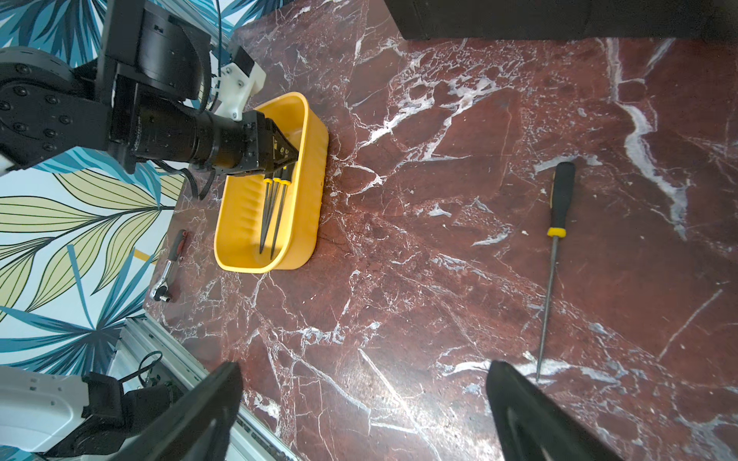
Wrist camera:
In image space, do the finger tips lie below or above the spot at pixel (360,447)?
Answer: above
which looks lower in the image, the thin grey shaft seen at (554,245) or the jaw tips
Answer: the jaw tips
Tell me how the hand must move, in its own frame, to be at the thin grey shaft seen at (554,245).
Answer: right by 17 centimetres; down by 3 centimetres; forward by 13 centimetres
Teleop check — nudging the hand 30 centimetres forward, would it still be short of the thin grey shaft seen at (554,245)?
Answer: nope
